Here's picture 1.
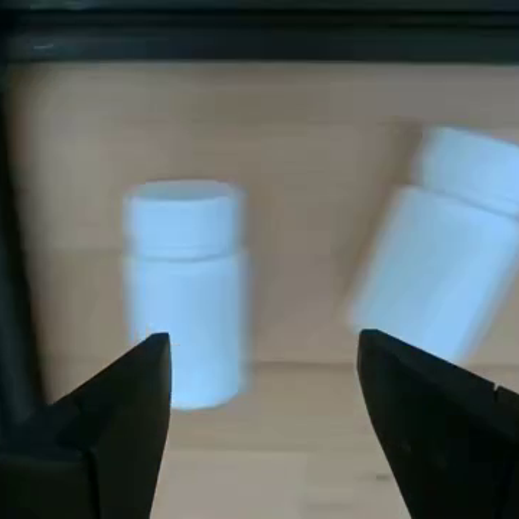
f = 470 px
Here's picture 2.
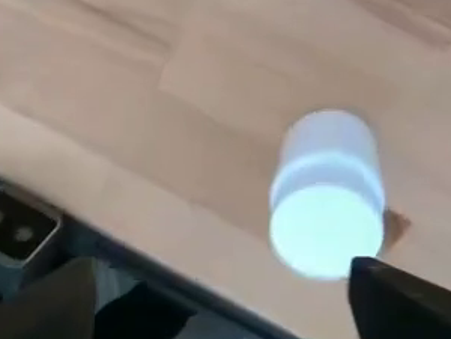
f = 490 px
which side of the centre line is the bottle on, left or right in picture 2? right
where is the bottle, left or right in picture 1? right
